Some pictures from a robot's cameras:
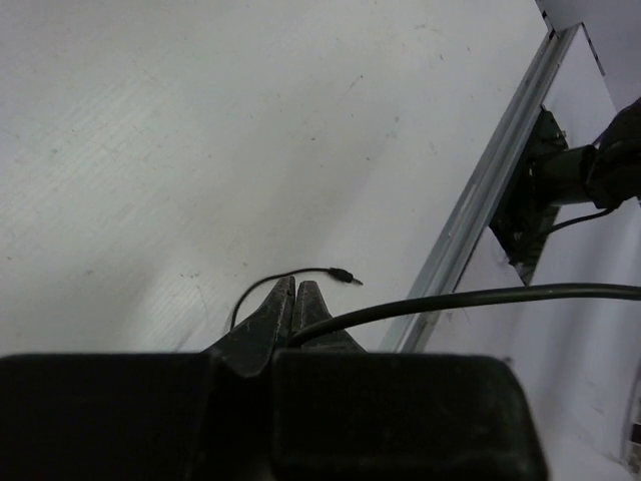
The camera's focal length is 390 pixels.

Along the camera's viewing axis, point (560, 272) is 51.3 cm out.
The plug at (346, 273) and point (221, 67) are 16.6 cm apart.
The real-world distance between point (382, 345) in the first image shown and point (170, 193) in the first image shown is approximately 20.1 cm.
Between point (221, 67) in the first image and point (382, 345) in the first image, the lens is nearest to point (221, 67) in the first image.
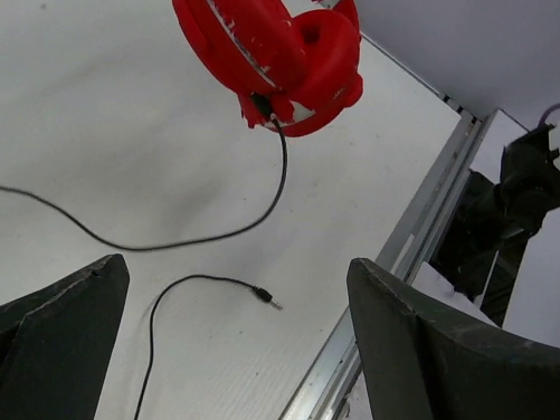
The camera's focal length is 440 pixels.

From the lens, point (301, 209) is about 49.5 cm away.
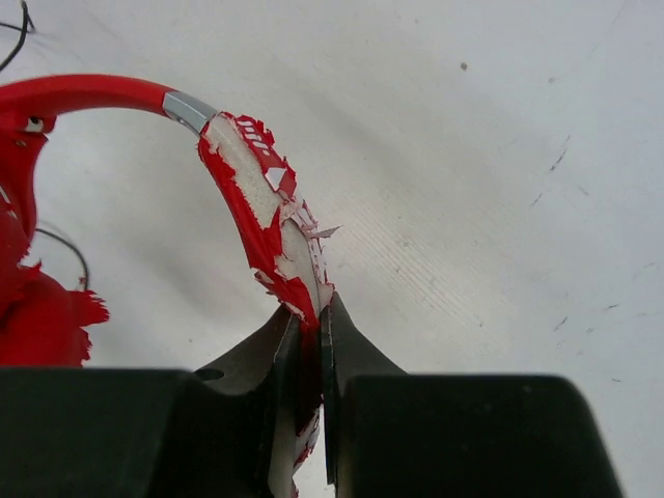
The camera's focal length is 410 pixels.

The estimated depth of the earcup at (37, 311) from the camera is 15.4 cm.
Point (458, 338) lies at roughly 33.8 cm from the camera.
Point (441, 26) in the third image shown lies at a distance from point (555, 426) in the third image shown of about 38.2 cm.
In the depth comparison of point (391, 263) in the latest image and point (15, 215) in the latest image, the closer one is point (15, 215) in the latest image.
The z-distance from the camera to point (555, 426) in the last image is 3.3 cm.
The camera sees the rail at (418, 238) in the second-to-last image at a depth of 54.8 cm.
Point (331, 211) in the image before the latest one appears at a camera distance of 51.1 cm.
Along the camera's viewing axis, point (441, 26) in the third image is 34.4 cm out.
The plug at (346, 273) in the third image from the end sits 29.8 cm from the camera.
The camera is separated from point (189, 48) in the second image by 55.8 cm.
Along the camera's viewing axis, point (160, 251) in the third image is 35.0 cm out.
